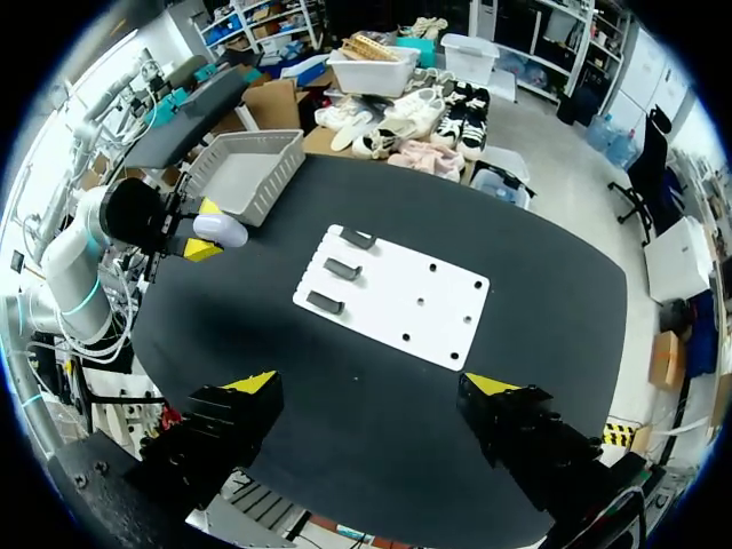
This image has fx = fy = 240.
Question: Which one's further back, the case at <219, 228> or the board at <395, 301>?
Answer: The board.

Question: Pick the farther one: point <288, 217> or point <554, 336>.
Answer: Point <288, 217>.

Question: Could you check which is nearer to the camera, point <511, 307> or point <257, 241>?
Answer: Point <511, 307>.

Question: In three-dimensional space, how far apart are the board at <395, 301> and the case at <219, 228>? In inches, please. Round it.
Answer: 11 inches.

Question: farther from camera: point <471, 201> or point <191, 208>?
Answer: Point <471, 201>.

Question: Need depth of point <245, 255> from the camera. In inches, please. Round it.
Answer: 18 inches.

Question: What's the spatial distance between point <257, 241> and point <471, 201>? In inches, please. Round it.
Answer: 17 inches.

